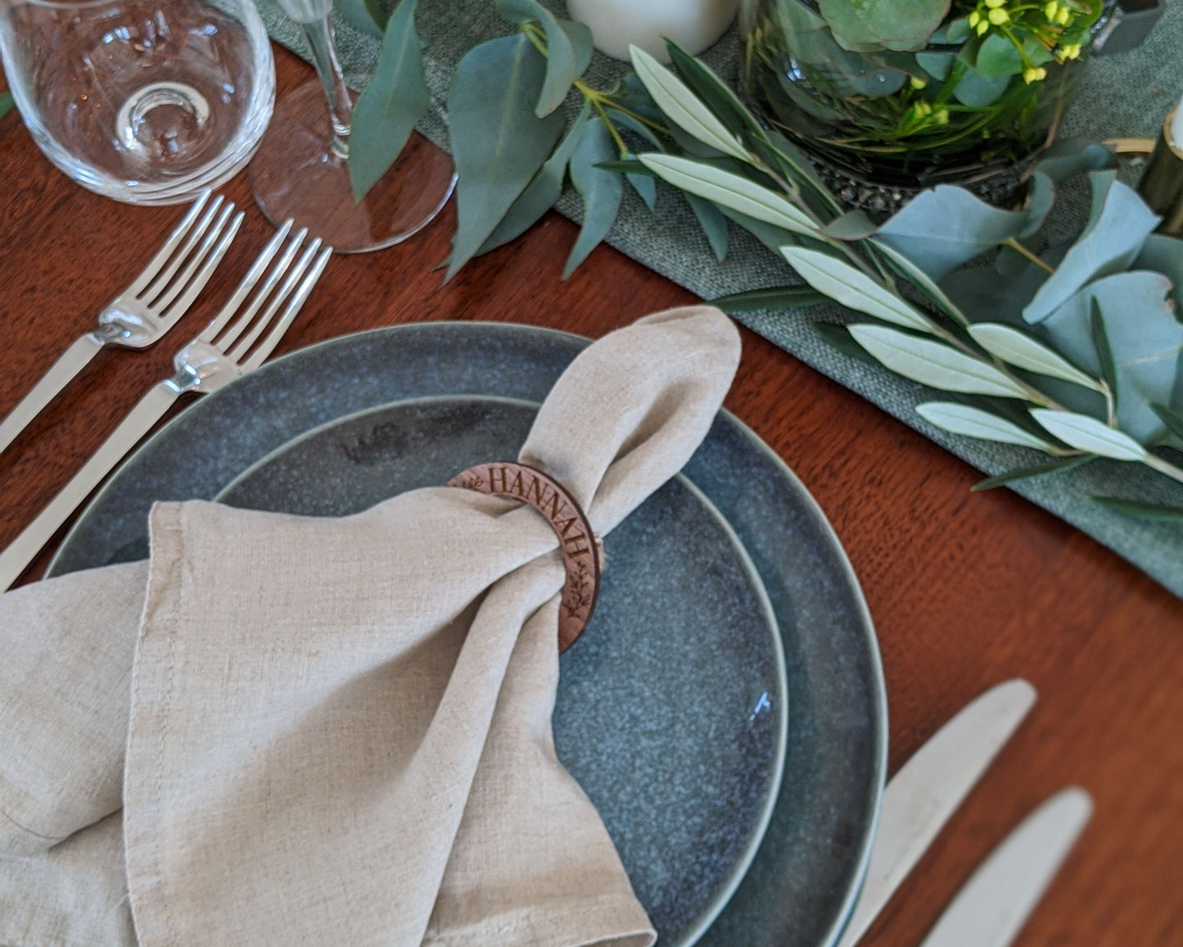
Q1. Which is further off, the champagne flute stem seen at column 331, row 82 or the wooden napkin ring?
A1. The champagne flute stem

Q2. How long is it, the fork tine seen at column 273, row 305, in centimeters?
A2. 5cm

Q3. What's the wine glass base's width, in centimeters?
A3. 7cm

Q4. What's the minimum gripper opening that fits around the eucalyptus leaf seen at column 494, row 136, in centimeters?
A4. 4cm

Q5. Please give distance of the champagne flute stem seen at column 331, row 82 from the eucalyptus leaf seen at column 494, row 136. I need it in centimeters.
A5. 7cm

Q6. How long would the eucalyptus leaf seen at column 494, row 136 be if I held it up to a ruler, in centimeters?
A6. 8cm

